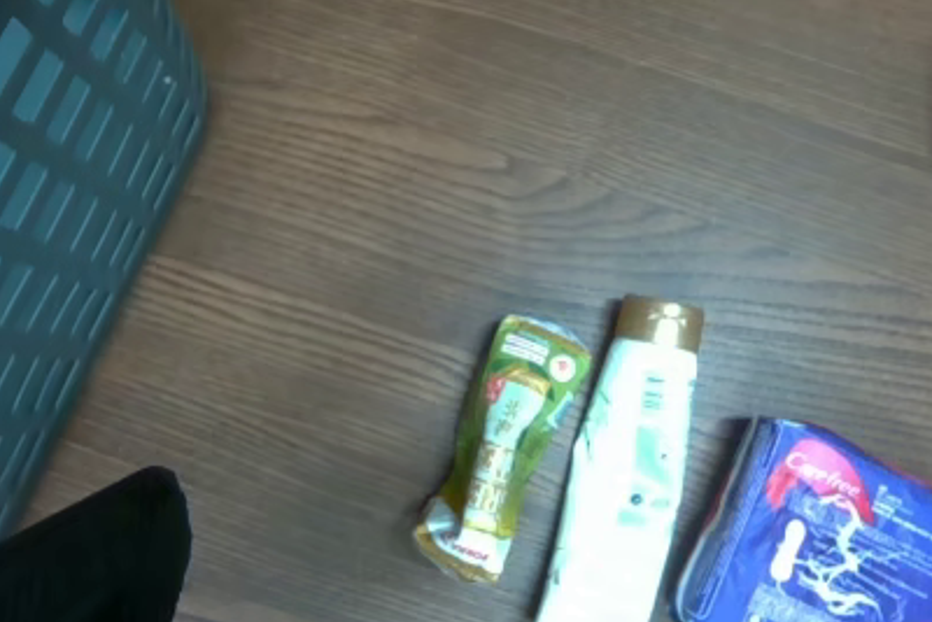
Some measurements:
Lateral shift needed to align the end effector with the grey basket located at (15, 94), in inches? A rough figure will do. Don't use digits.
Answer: Seven inches to the left.
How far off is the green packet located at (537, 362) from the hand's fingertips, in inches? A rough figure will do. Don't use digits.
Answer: Twelve inches.
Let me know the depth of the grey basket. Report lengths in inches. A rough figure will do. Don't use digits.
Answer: Ten inches.
